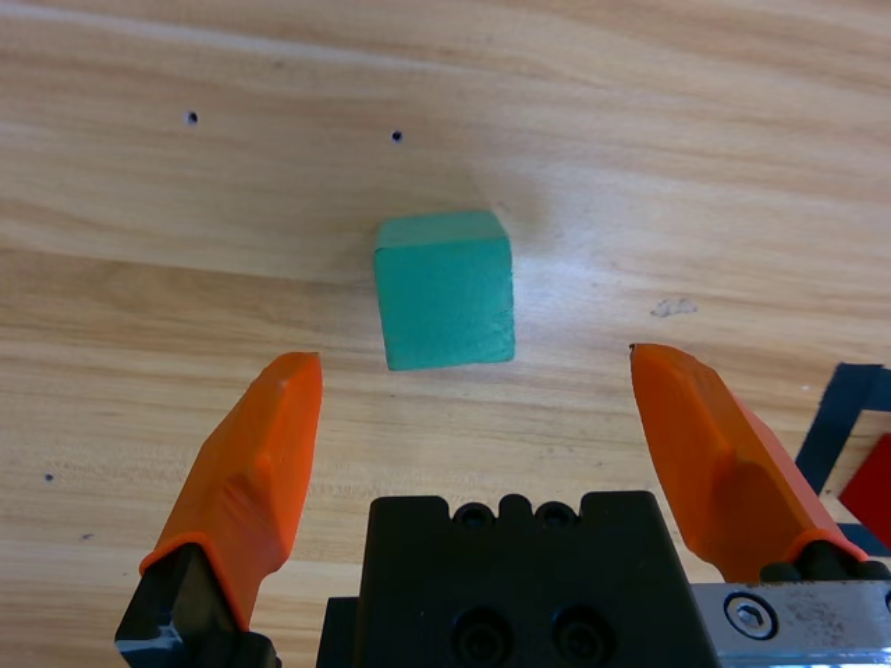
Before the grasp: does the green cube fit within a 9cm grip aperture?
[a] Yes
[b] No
[a] Yes
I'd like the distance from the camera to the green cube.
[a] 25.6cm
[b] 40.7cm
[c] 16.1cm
[c] 16.1cm
